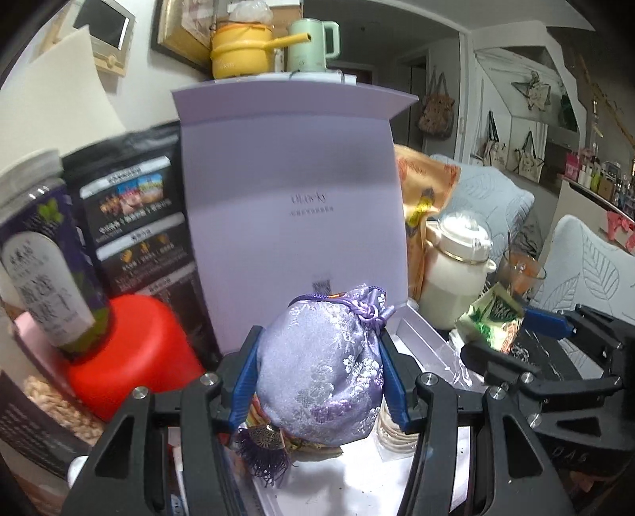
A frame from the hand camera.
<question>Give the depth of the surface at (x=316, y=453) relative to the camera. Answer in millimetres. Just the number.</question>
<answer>183</answer>
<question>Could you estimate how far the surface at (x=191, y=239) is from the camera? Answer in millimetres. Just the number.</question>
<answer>192</answer>
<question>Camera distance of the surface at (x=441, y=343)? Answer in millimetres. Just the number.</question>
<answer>236</answer>
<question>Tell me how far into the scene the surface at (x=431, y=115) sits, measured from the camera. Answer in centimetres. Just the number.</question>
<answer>167.3</answer>
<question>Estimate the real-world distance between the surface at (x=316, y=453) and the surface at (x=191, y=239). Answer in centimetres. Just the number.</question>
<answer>23.0</answer>
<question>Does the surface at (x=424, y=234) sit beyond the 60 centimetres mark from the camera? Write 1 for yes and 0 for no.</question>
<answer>0</answer>
